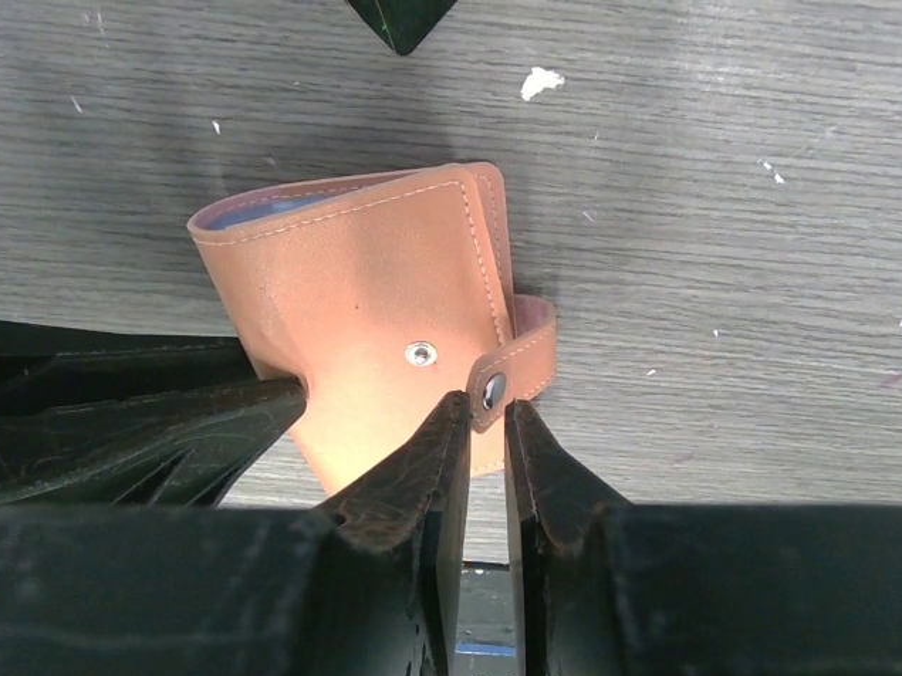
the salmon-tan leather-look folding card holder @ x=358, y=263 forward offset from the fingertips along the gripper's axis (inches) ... 1.1
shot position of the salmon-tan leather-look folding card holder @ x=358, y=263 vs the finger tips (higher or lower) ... higher
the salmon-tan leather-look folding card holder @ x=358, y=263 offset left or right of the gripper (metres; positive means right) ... -0.031
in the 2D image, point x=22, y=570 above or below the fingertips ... below
